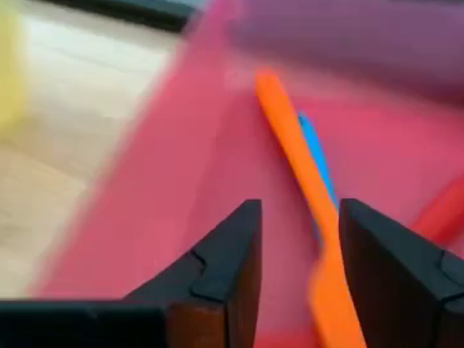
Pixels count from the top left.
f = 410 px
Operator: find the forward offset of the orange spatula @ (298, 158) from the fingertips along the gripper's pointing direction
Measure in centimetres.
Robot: 9.1
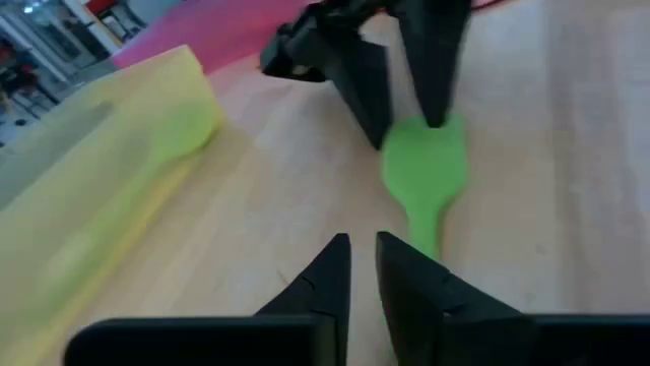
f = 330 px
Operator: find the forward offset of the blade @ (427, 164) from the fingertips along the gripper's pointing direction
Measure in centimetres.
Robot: 4.0
